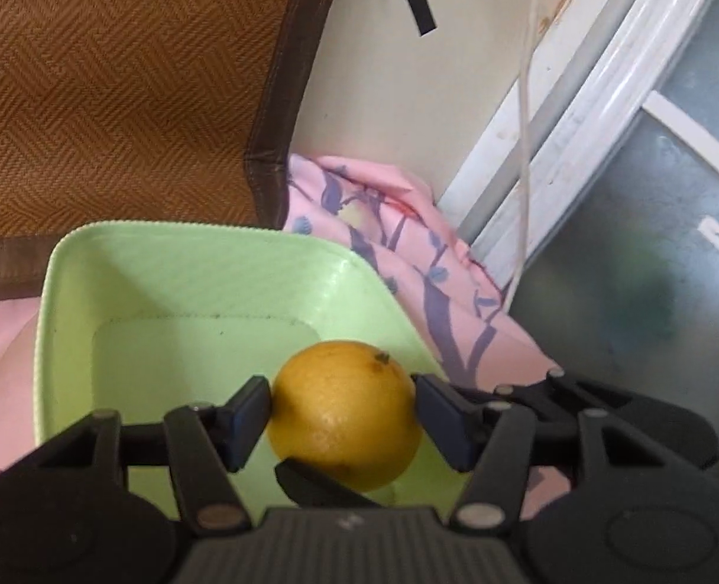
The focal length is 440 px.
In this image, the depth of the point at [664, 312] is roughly 0.361 meters.
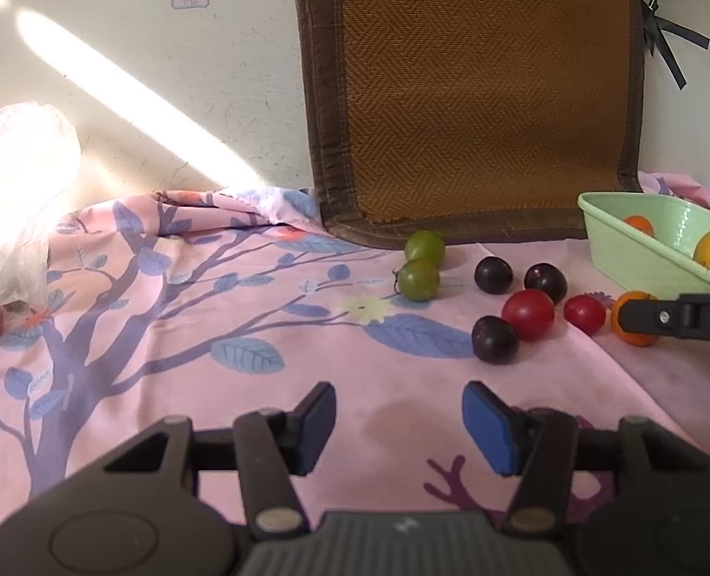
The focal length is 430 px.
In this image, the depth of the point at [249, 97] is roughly 0.356 meters.
